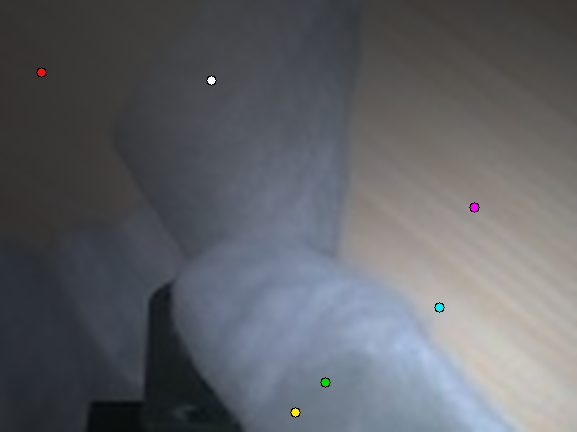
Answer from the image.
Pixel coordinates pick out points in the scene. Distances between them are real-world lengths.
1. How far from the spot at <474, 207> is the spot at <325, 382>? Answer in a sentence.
The segment joining the spot at <325, 382> and the spot at <474, 207> has a length of 17.8 cm.
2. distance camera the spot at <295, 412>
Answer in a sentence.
The camera sees the spot at <295, 412> at a depth of 8.0 cm.
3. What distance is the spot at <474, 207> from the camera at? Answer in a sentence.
The range from the camera to the spot at <474, 207> is 25.1 cm.
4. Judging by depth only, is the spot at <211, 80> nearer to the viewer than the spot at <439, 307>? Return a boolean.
True
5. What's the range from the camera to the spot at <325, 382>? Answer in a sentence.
From the viewpoint of this photo, the spot at <325, 382> is 7.9 cm away.
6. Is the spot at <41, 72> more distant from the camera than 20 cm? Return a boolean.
True
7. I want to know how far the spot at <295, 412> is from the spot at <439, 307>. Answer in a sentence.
From the spot at <295, 412> to the spot at <439, 307> it is 14.9 cm.
